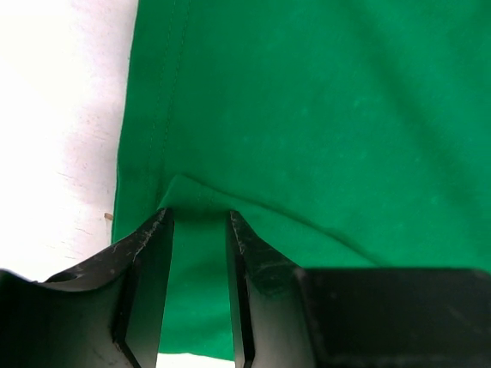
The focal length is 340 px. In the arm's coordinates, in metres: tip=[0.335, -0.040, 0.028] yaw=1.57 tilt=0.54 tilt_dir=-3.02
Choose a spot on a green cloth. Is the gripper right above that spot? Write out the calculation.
Green cloth: at (314, 103)
Going straight down, the gripper lands at: (200, 207)
Offset right in the picture: about 0.048 m
Offset up in the picture: about 0.049 m
Picture right, in the arm's axes = (cos(yaw), sin(yaw)) = (cos(1.57), sin(1.57)) = (0.001, 1.000)
Picture up, in the arm's axes = (-sin(yaw), cos(yaw)) = (-1.000, 0.001)
Move = offset right * picture right + offset up * picture up = 0.048 * (0.001, 1.000) + 0.049 * (-1.000, 0.001) = (-0.049, 0.048) m
New position = tip + move = (0.335, -0.040) + (-0.049, 0.048) = (0.286, 0.008) m
Distance to move = sqrt((-0.049)^2 + 0.048^2) = 0.069 m
Lined up (within 0.02 m)? 0.069 >= 0.02, so no
